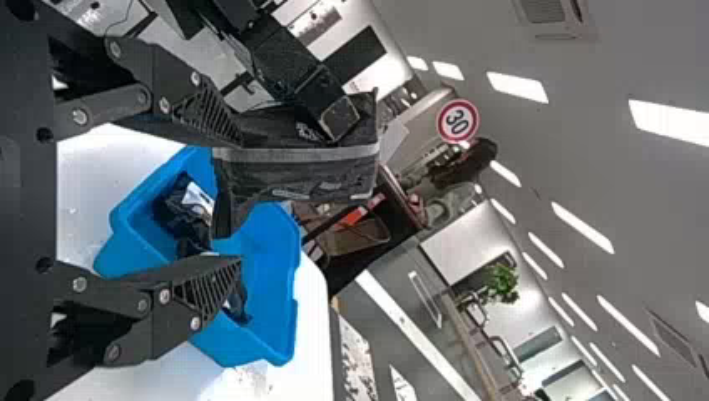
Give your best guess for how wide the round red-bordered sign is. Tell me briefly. The round red-bordered sign measures 41cm across.
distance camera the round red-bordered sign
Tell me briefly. The round red-bordered sign lies at roughly 358cm from the camera.
